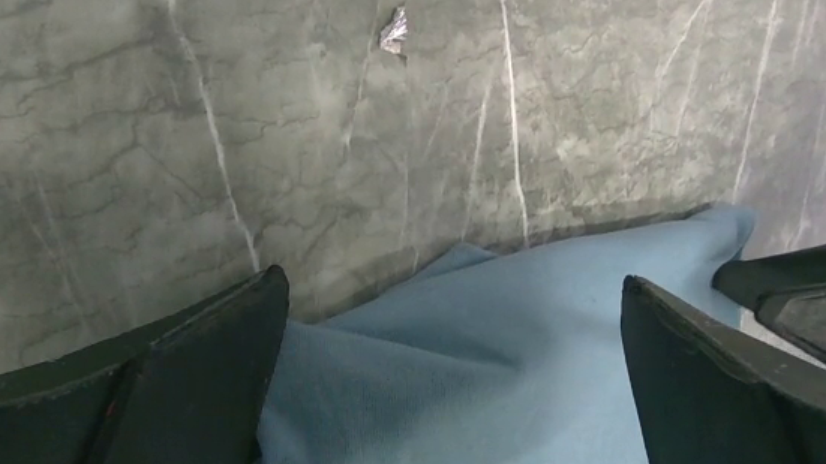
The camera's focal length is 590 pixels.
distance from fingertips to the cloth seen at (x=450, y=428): 1.7 in
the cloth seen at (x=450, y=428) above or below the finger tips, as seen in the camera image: below
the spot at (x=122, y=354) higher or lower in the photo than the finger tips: lower
